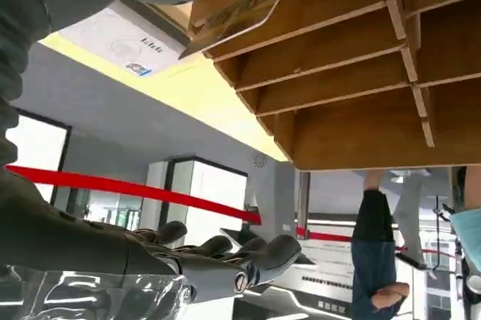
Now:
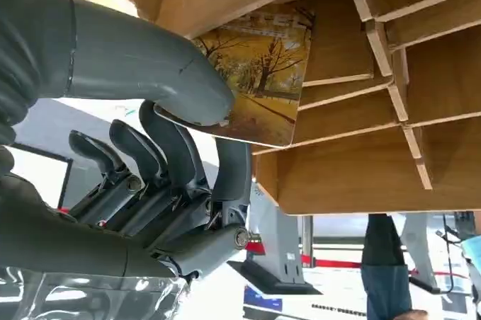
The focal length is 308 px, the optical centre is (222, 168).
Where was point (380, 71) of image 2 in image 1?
[395, 35]
